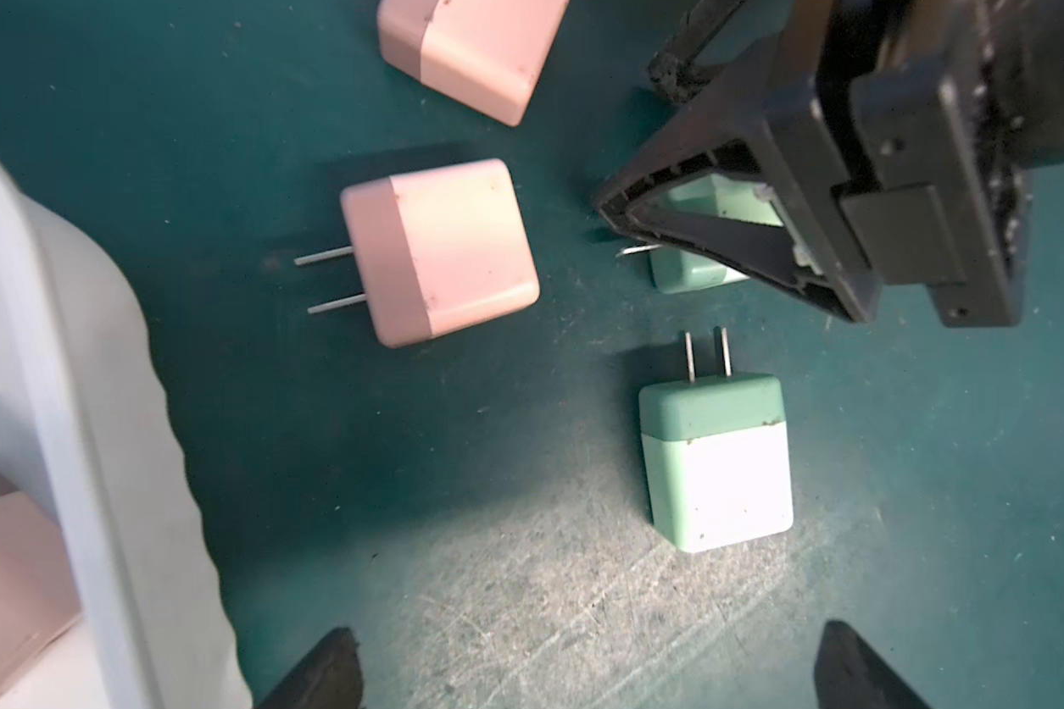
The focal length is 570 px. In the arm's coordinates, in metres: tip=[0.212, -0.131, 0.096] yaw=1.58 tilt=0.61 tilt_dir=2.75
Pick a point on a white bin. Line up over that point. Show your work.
White bin: pixel (66, 374)
Where the gripper would land: (518, 498)
Gap right in the picture ≈ -0.085 m
Gap up in the picture ≈ 0.039 m
Picture right, in the arm's axes = (cos(yaw), sin(yaw)) = (cos(1.58), sin(1.58)) = (-0.009, 1.000)
Picture up, in the arm's axes = (-sin(yaw), cos(yaw)) = (-1.000, -0.009)
Move = gap right × picture right + gap up × picture up = -0.085 × (-0.009, 1.000) + 0.039 × (-1.000, -0.009) = (-0.038, -0.085) m
New position = tip + move = (0.212, -0.131) + (-0.038, -0.085) = (0.174, -0.216) m
Length of the move = √((-0.038)² + (-0.085)²) = 0.093 m
Lined up to begin with (within 0.02 m)? 0.093 ≥ 0.02, so no
